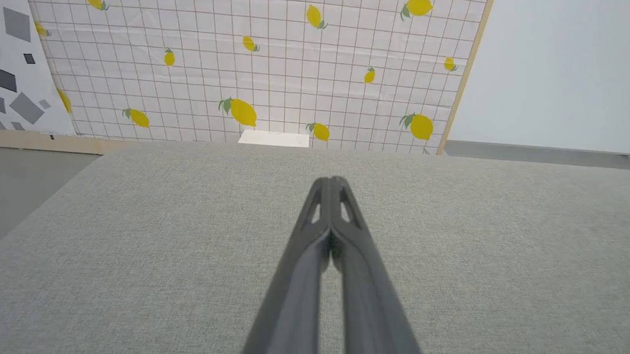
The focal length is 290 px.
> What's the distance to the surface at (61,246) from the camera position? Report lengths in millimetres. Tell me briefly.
Roughly 272 mm.
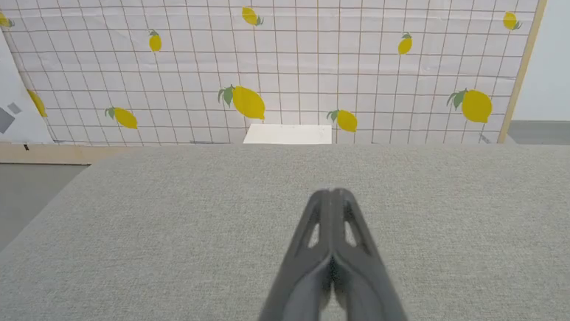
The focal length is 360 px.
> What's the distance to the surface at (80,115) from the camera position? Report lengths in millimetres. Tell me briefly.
Roughly 1053 mm.
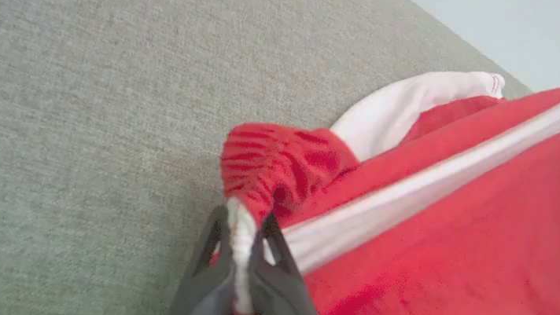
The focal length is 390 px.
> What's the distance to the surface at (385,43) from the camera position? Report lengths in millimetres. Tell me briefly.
Roughly 258 mm.
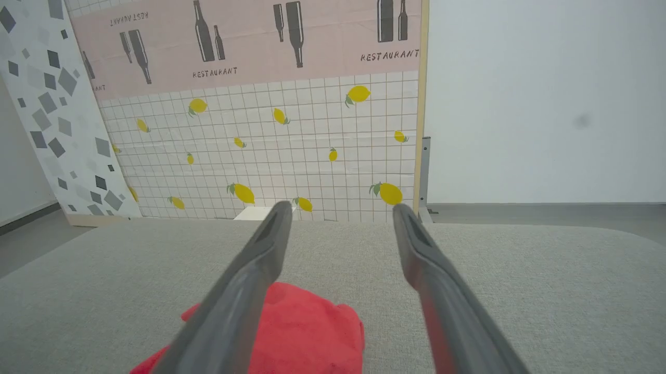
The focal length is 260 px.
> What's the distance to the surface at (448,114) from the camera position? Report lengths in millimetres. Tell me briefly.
Roughly 954 mm.
